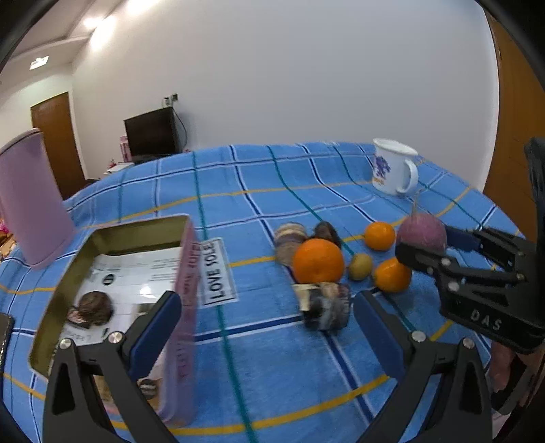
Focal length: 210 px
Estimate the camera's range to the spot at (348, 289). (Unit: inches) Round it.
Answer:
6
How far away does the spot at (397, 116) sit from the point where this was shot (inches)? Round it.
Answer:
36
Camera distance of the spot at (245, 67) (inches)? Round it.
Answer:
43
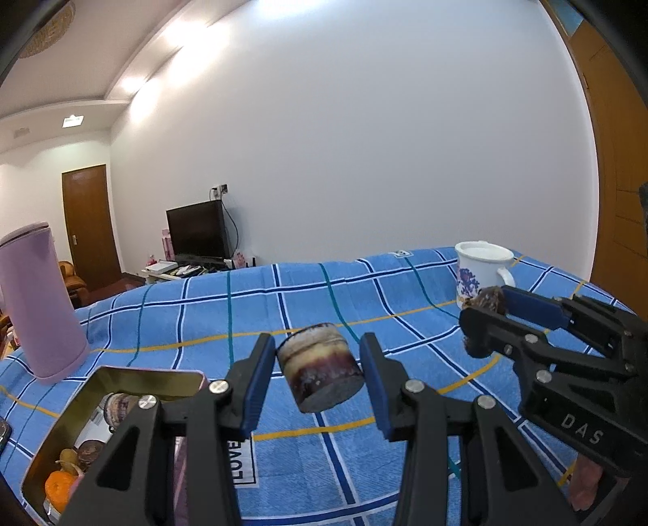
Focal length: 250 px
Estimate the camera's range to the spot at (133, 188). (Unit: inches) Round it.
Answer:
94
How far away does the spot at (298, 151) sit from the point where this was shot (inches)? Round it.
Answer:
53
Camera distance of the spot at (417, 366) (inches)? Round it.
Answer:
9
